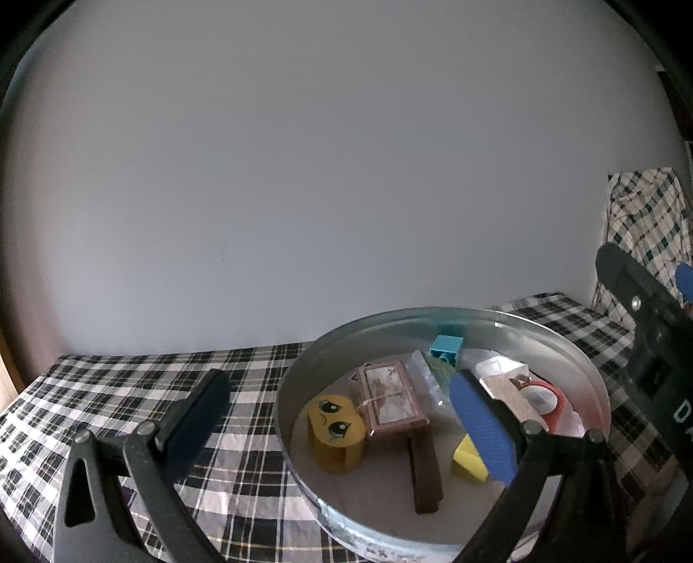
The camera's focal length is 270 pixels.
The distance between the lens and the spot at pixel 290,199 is 32.7 cm.
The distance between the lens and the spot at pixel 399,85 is 28.1 cm.
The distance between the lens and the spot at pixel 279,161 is 30.9 cm.
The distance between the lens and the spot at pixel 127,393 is 26.1 cm.
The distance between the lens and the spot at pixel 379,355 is 29.8 cm.
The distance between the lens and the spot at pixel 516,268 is 39.2 cm.
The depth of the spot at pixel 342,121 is 29.7 cm.
